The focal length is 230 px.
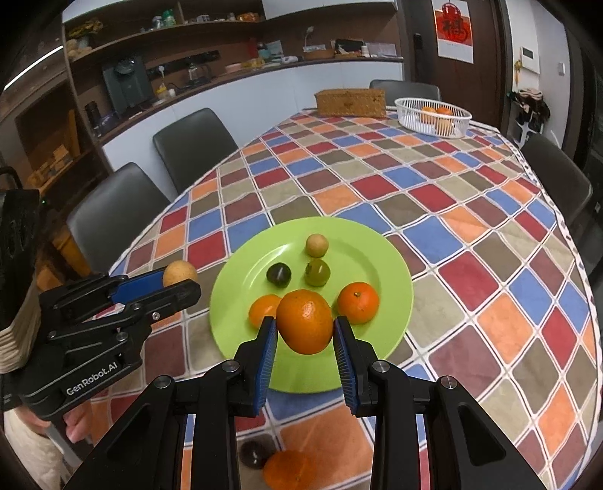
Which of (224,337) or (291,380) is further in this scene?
(224,337)

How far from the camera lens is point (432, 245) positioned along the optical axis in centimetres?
27.3

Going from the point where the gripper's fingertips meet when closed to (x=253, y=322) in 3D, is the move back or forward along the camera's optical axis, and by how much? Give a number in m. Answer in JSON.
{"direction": "forward", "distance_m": 0.089}

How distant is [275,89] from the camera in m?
1.36

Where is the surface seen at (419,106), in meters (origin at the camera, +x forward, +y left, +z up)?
(0.630, -0.413, 0.553)

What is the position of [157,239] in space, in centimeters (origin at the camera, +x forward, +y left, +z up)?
(39.4, 29.3, 4.0)

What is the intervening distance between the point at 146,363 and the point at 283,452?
203 millimetres

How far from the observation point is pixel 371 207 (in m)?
0.34

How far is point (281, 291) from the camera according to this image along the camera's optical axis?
26.0 cm

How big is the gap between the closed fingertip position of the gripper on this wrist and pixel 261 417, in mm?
123

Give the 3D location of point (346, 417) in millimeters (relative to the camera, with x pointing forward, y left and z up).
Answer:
(165, -36, -135)

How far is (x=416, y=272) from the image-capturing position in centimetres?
25.1

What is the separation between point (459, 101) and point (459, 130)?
64.99 inches

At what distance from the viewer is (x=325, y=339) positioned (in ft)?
0.38

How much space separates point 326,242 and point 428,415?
0.23 metres

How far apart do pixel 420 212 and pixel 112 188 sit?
0.92 metres

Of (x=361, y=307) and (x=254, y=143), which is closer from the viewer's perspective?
(x=361, y=307)

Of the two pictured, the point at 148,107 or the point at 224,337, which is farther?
the point at 148,107

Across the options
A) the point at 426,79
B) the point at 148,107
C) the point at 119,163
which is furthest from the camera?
the point at 426,79

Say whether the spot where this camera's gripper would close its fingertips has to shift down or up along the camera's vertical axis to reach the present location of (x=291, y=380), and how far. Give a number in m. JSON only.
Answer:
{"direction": "down", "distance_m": 0.067}

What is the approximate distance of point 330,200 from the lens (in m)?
0.37

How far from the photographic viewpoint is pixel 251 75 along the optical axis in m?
1.13

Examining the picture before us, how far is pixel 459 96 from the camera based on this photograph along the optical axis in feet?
4.40

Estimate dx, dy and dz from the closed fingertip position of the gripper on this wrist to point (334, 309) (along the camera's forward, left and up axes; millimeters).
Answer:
(105, -29, -15)

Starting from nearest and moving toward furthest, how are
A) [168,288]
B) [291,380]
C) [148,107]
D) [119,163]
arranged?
[168,288]
[291,380]
[119,163]
[148,107]

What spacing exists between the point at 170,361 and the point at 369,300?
0.23m

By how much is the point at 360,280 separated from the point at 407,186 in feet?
0.75
